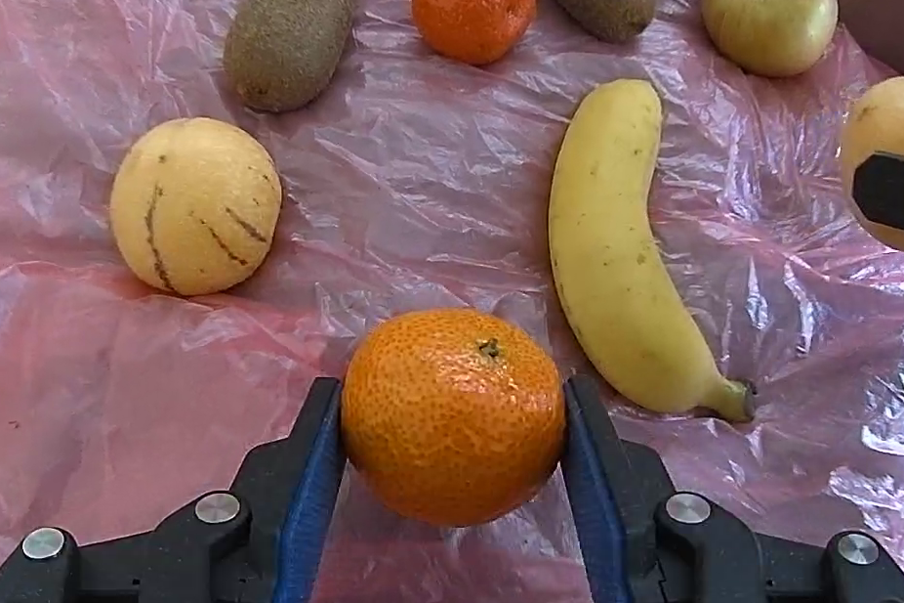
(1) If the robot exchanged the positions of the mandarin at (452,416) and the pale striped melon-like fruit at (196,206), would the pale striped melon-like fruit at (196,206) appear on the right or left of the mandarin at (452,416)?
Solution: right
(2) Which way should the camera turn, right or left, for the pale striped melon-like fruit at (196,206) to leave the frame before whatever is at the centre of the current view does?
Solution: right
(3) For the mandarin at (452,416) and the pale striped melon-like fruit at (196,206) to be equally far from the camera by moving only the mandarin at (452,416), should the mandarin at (452,416) go toward the camera or away from the camera?
Solution: away from the camera
